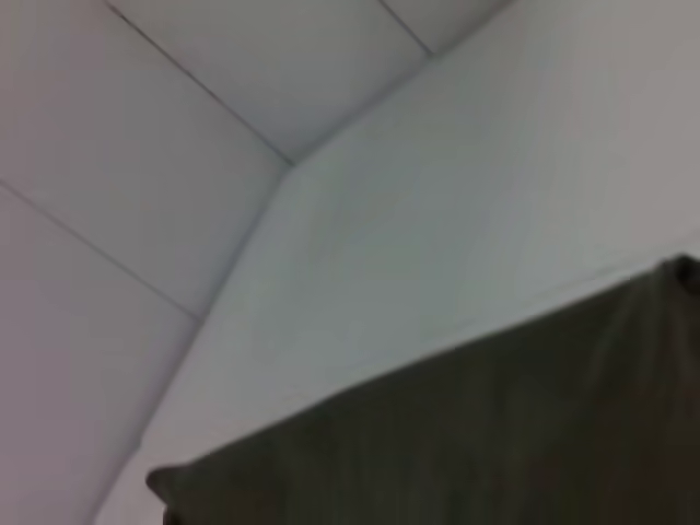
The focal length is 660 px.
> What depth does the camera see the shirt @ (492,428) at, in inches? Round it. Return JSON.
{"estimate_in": 15}
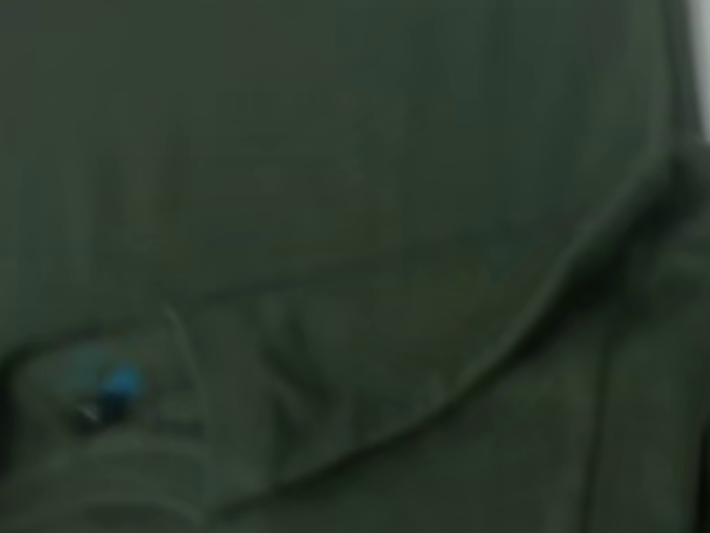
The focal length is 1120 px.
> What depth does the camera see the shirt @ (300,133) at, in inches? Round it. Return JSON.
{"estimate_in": 17}
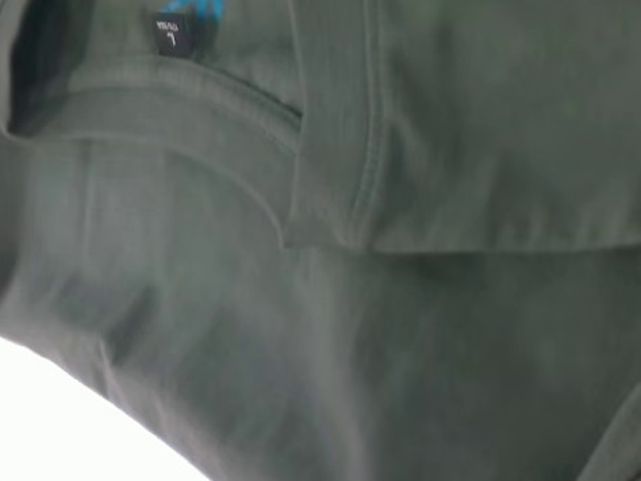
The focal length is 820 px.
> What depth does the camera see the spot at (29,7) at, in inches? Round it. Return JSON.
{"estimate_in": 13}
